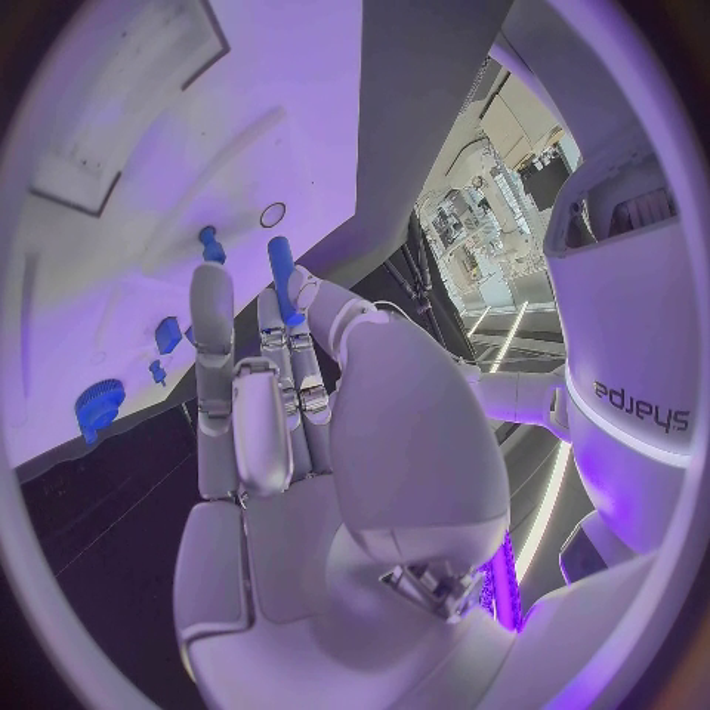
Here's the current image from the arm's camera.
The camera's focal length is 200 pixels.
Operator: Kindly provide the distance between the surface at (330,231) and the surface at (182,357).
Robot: 23 centimetres
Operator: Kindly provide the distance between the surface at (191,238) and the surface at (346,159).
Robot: 13 centimetres
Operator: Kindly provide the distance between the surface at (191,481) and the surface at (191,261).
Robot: 88 centimetres
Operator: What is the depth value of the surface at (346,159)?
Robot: 13 centimetres
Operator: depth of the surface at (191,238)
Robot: 9 centimetres
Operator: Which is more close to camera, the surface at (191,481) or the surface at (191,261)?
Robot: the surface at (191,261)
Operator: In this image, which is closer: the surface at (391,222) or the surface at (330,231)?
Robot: the surface at (330,231)
